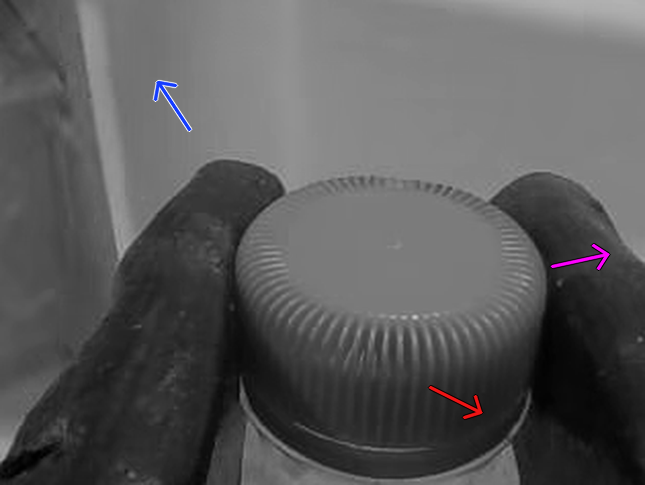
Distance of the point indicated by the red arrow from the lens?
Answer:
The depth of the point indicated by the red arrow is 74 mm.
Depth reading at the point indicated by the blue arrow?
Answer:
Along the camera's viewing axis, the point indicated by the blue arrow is 245 mm out.
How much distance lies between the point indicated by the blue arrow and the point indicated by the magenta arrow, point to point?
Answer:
The actual distance between the point indicated by the blue arrow and the point indicated by the magenta arrow is close to 190 mm.
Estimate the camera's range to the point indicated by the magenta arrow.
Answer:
From the viewpoint of this photo, the point indicated by the magenta arrow is 77 mm away.
